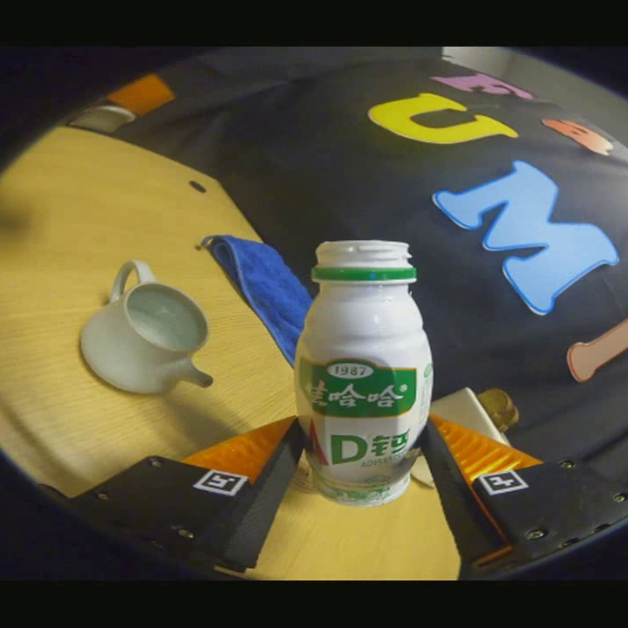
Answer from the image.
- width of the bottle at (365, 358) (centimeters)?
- 5.7 centimeters
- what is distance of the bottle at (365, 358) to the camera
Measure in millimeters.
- 95 millimeters
